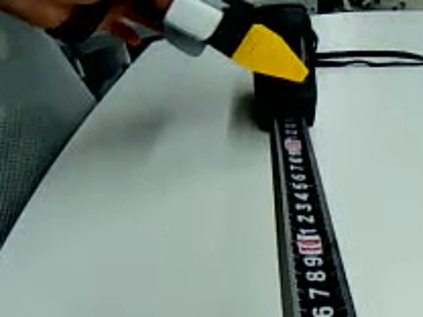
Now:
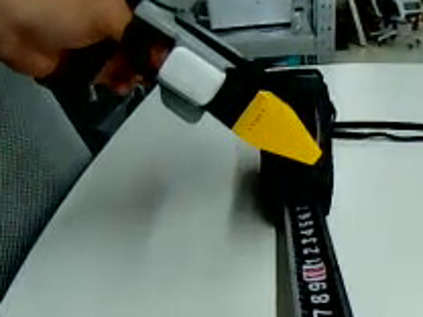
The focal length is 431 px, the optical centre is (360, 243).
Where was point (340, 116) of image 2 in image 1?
[322, 47]
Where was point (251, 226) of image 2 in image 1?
[245, 139]
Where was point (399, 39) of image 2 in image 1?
[383, 3]
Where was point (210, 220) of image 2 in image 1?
[209, 142]
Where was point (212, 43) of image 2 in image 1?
out of view
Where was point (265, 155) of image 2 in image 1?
[258, 78]
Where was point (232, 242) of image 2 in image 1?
[229, 152]
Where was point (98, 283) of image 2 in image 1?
[109, 194]
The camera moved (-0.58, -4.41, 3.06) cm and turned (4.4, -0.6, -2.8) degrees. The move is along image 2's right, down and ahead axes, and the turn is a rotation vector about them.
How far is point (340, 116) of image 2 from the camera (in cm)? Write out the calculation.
In image 1: (322, 47)
Lens distortion: too large to triangulate
Depth by eye ≈ 42.5 cm
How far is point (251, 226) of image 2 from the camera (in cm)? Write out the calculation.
In image 1: (245, 139)
Lens distortion: too large to triangulate
Depth by eye ≈ 26.7 cm
